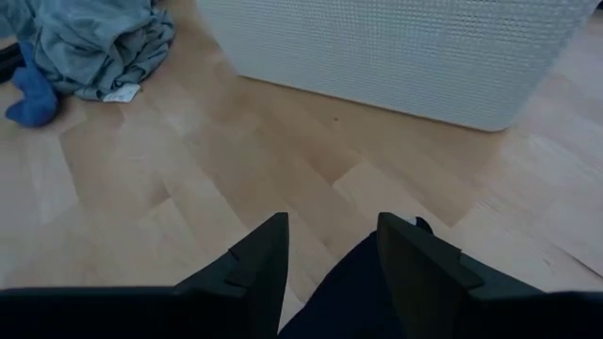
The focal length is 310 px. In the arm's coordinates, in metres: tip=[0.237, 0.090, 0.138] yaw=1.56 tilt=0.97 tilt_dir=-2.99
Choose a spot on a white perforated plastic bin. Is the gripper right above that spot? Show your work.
White perforated plastic bin: pixel (445, 60)
Spot straight below the gripper: (359, 296)
Error right in the picture ≈ 0.086 m
Error up in the picture ≈ 0.161 m
Picture right, in the arm's axes = (cos(yaw), sin(yaw)) = (cos(1.56), sin(1.56)) = (0.011, 1.000)
Picture up, in the arm's axes = (-sin(yaw), cos(yaw)) = (-1.000, 0.011)
Move = error right × picture right + error up × picture up = 0.086 × (0.011, 1.000) + 0.161 × (-1.000, 0.011) = (-0.160, 0.088) m
Goal = tip + move = (0.237, 0.090) + (-0.160, 0.088) = (0.077, 0.178) m
Length of the move = √((-0.160)² + 0.088²) = 0.183 m
Lined up (within 0.02 m)? 0.183 ≥ 0.02, so no
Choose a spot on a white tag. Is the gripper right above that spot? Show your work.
White tag: pixel (122, 95)
Spot straight below the gripper: (359, 296)
Error right in the picture ≈ -0.304 m
Error up in the picture ≈ 0.281 m
Picture right, in the arm's axes = (cos(yaw), sin(yaw)) = (cos(1.56), sin(1.56)) = (0.011, 1.000)
Picture up, in the arm's axes = (-sin(yaw), cos(yaw)) = (-1.000, 0.011)
Move = error right × picture right + error up × picture up = -0.304 × (0.011, 1.000) + 0.281 × (-1.000, 0.011) = (-0.284, -0.301) m
Goal = tip + move = (0.237, 0.090) + (-0.284, -0.301) = (-0.047, -0.211) m
Length of the move = √((-0.284)² + (-0.301)²) = 0.414 m
Lined up (within 0.02 m)? 0.414 ≥ 0.02, so no
